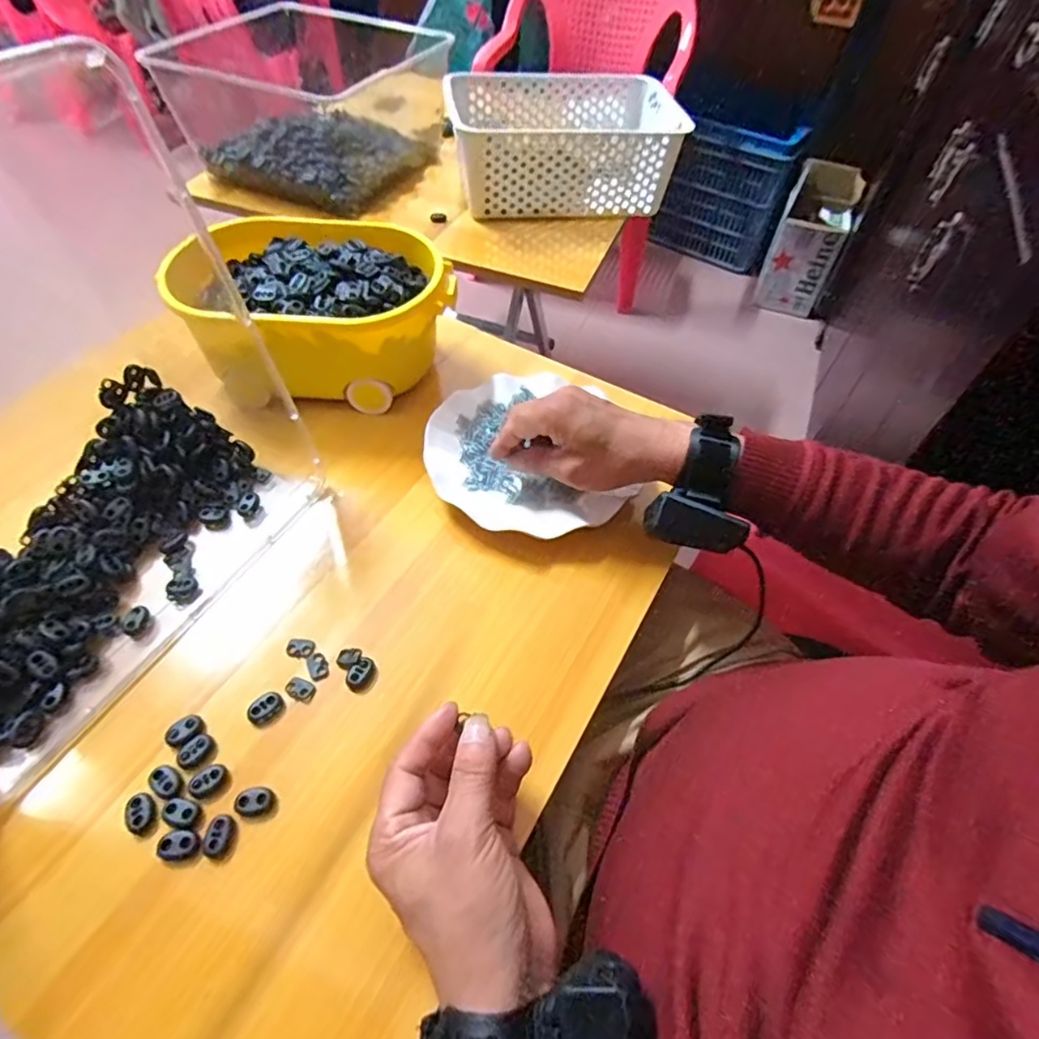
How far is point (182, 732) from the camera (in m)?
0.36
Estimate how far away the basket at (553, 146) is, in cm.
79.9
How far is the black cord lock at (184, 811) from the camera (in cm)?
33.1
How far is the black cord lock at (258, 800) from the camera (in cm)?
33.7
